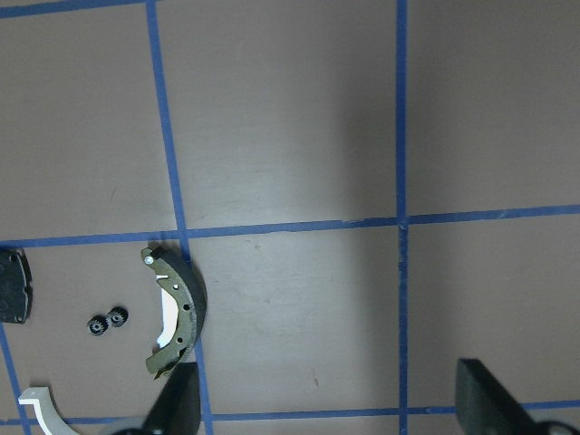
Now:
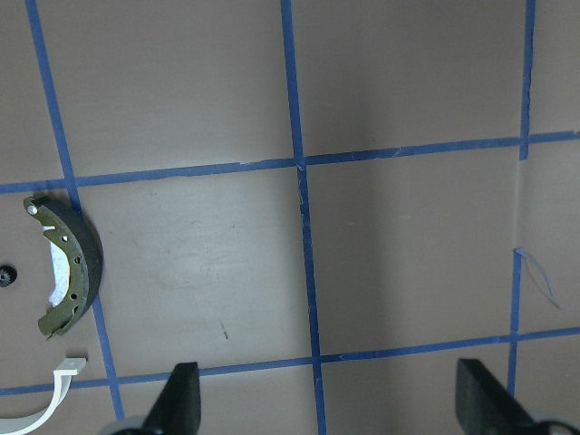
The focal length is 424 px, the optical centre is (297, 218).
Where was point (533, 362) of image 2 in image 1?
out of view
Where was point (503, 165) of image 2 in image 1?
out of view
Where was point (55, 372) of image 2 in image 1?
hidden
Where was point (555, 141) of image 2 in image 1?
out of view
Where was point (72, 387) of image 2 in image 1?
hidden
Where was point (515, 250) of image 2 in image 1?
out of view
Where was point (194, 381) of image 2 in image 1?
on the gripper
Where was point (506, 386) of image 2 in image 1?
out of view
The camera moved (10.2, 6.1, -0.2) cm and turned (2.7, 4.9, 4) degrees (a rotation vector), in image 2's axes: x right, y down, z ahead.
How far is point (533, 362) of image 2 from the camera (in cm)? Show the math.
In image 1: out of view, so can't triangulate
Depth ≈ 55.0 cm
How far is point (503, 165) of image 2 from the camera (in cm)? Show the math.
In image 1: out of view, so can't triangulate
Depth ≈ 46.6 cm
